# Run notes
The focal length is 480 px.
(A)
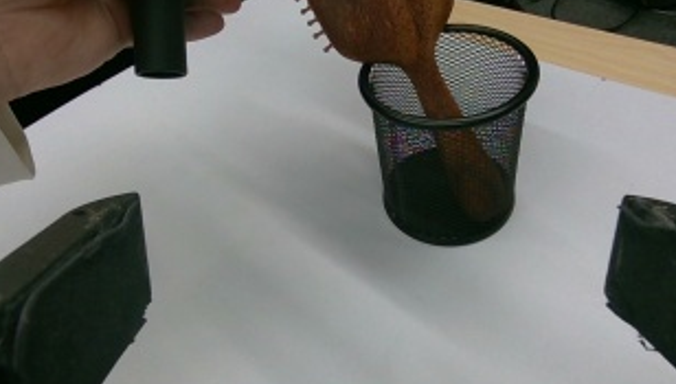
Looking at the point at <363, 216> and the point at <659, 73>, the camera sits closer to the point at <363, 216>.
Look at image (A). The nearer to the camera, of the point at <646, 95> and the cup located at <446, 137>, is the cup located at <446, 137>.
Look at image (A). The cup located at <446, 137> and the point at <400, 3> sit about 7.3 centimetres from each other.
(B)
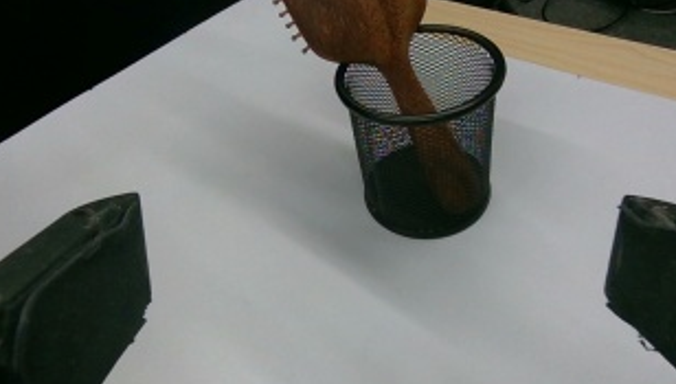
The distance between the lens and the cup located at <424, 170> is 25.7 centimetres.
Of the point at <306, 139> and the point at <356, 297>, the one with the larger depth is the point at <306, 139>.
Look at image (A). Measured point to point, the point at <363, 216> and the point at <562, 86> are 19.2 centimetres apart.
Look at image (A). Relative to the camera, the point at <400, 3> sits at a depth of 23.7 centimetres.
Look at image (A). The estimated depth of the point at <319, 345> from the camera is 25.9 centimetres.
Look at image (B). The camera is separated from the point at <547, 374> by 23.3 centimetres.
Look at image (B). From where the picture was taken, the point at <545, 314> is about 25.3 centimetres away.
